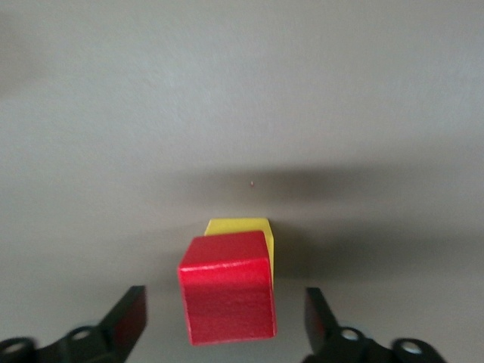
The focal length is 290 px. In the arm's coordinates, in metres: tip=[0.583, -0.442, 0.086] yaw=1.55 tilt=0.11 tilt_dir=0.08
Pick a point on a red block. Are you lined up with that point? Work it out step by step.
Red block: at (224, 268)
Spot straight below the gripper: (226, 285)
Gap right in the image: about -0.001 m
Gap up in the image: about 0.010 m
Image right, in the arm's axes = (cos(yaw), sin(yaw)) = (cos(1.55), sin(1.55)) = (0.021, 1.000)
Image up, in the arm's axes = (-sin(yaw), cos(yaw)) = (-1.000, 0.021)
Move = gap right * image right + gap up * image up = -0.001 * (0.021, 1.000) + 0.010 * (-1.000, 0.021) = (-0.010, -0.001) m
New position = tip + move = (0.583, -0.442) + (-0.010, -0.001) = (0.573, -0.443) m
Distance to move = sqrt((-0.010)^2 + (-0.001)^2) = 0.010 m
Lined up (within 0.02 m)? 0.010 < 0.02, so yes
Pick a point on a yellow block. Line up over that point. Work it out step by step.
Yellow block: at (219, 226)
Spot straight below the gripper: (226, 285)
Gap right in the image: about -0.008 m
Gap up in the image: about 0.011 m
Image right, in the arm's axes = (cos(yaw), sin(yaw)) = (cos(1.55), sin(1.55)) = (0.021, 1.000)
Image up, in the arm's axes = (-sin(yaw), cos(yaw)) = (-1.000, 0.021)
Move = gap right * image right + gap up * image up = -0.008 * (0.021, 1.000) + 0.011 * (-1.000, 0.021) = (-0.011, -0.008) m
New position = tip + move = (0.583, -0.442) + (-0.011, -0.008) = (0.572, -0.450) m
Distance to move = sqrt((-0.011)^2 + (-0.008)^2) = 0.014 m
Lined up to begin with (within 0.02 m)? 0.014 < 0.02, so yes
